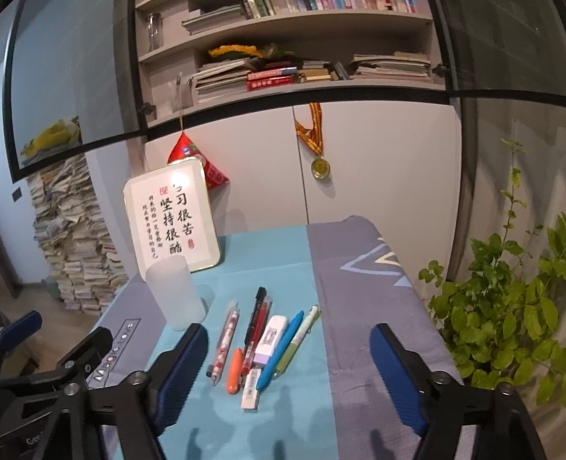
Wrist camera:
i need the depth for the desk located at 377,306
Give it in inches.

Roughly 13.2 in

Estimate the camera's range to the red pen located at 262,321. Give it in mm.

Roughly 330 mm

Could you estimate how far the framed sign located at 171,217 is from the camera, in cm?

Roughly 50.3 cm

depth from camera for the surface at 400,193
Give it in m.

Roughly 0.746 m

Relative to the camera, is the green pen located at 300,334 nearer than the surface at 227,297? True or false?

True

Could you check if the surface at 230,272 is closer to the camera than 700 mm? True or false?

True

